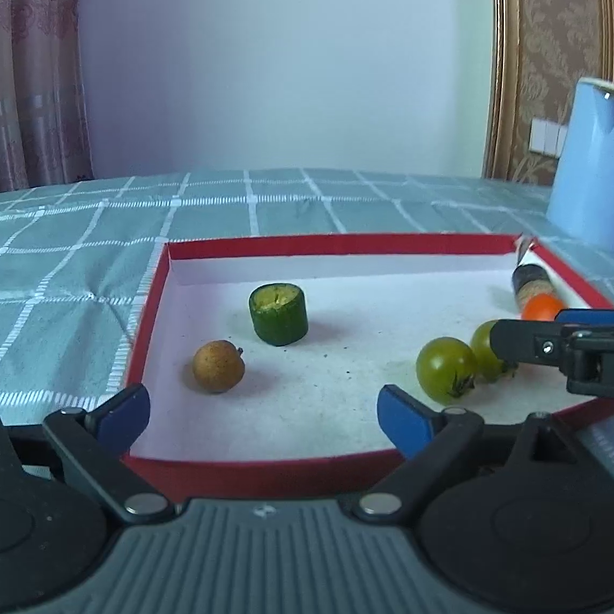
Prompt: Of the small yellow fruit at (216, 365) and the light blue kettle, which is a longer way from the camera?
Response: light blue kettle

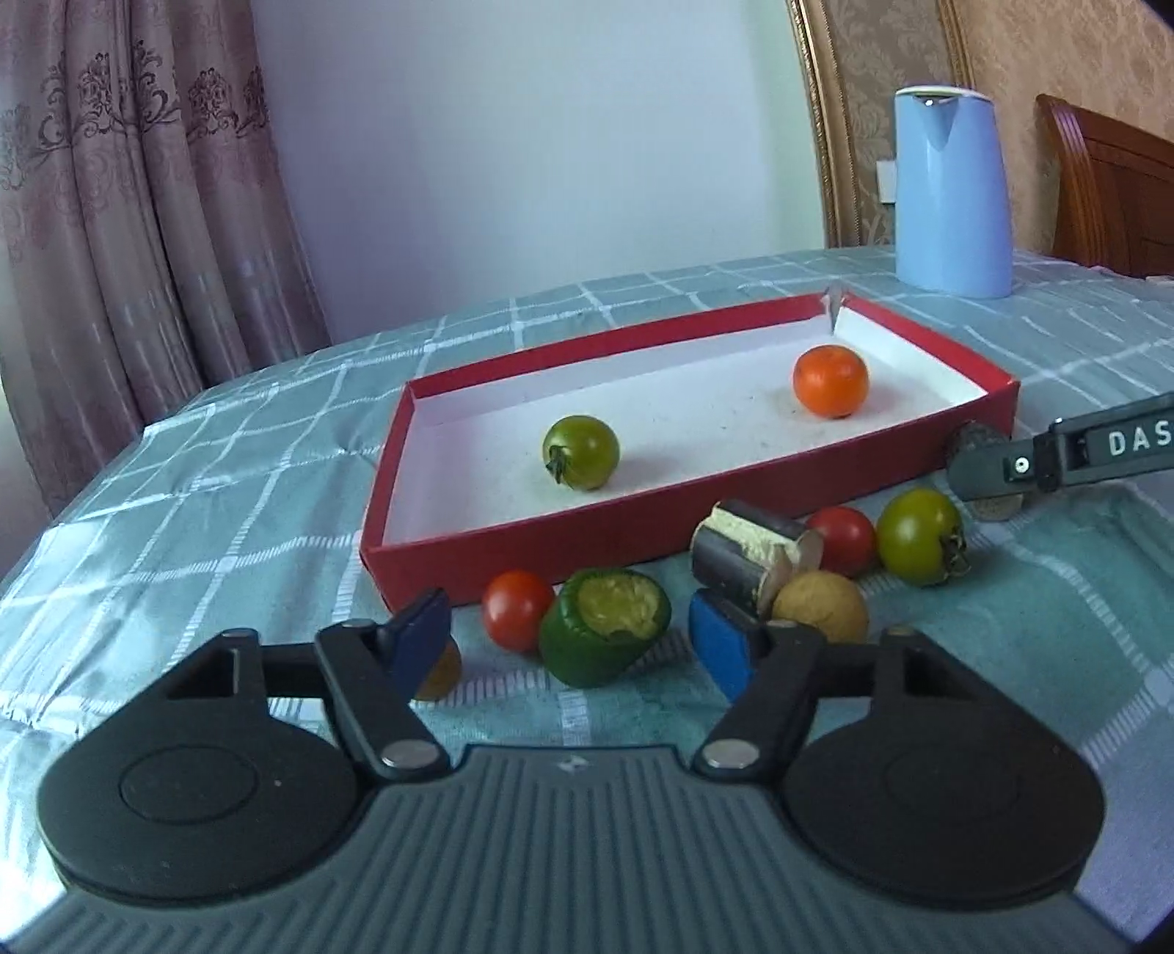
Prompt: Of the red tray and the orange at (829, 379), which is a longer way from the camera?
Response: red tray

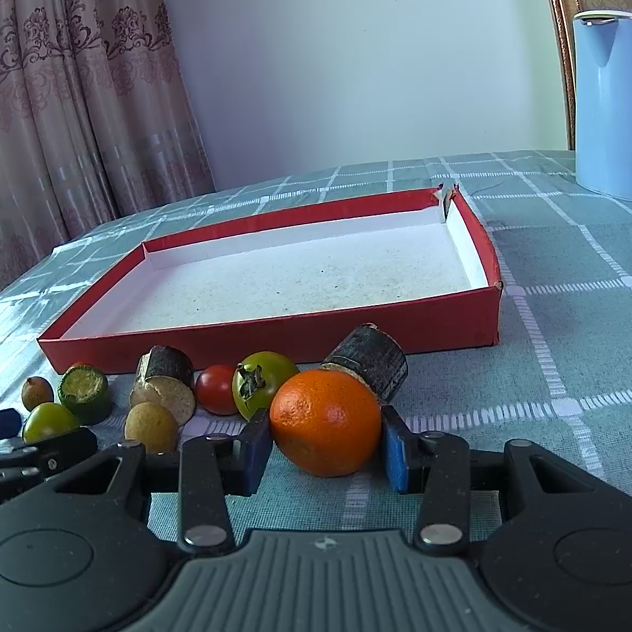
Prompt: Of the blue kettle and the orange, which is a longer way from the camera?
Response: blue kettle

